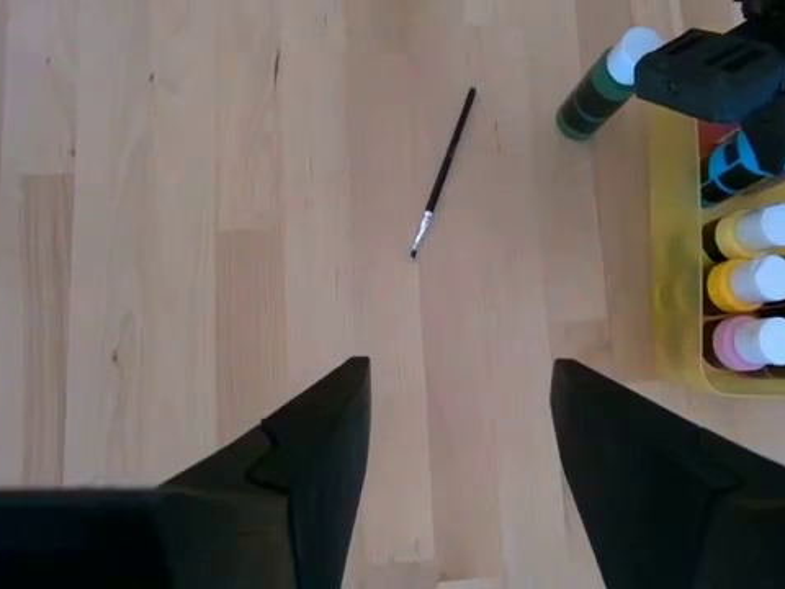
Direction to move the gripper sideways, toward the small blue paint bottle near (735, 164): right.
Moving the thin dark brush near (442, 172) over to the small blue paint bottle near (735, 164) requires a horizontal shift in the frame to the right.
